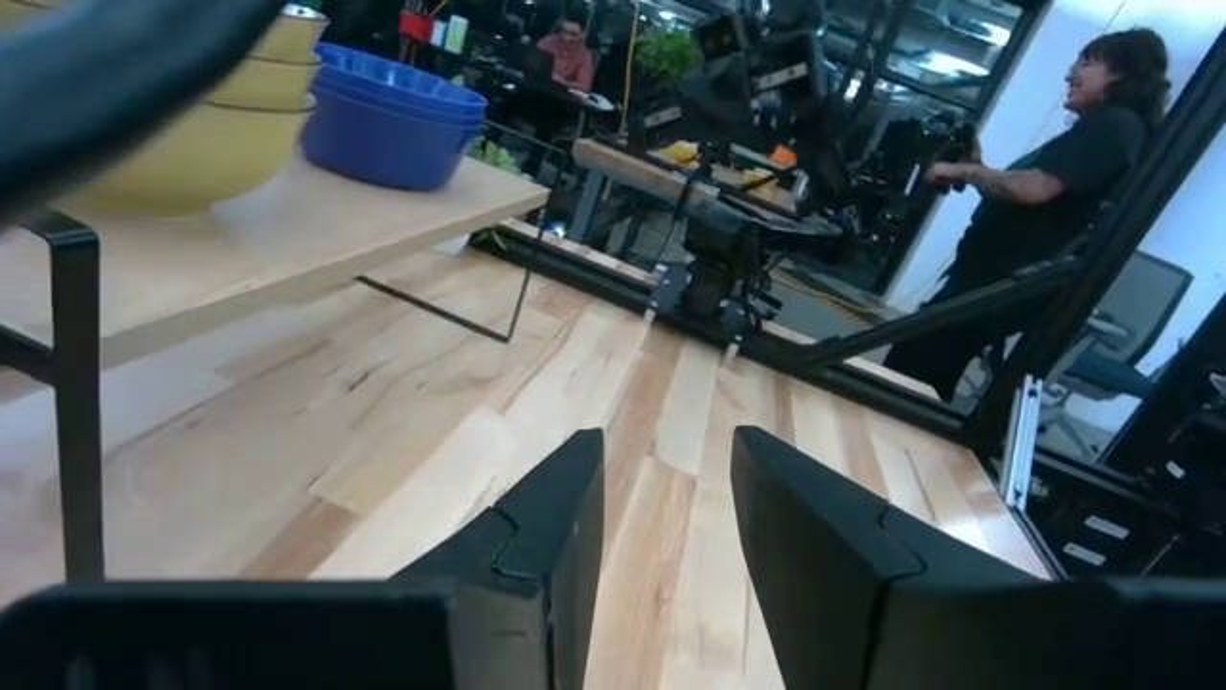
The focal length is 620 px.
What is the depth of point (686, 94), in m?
0.561
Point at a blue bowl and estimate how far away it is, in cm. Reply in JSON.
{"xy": [380, 146], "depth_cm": 36.2}
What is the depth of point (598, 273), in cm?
83.2
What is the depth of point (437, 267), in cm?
70.4
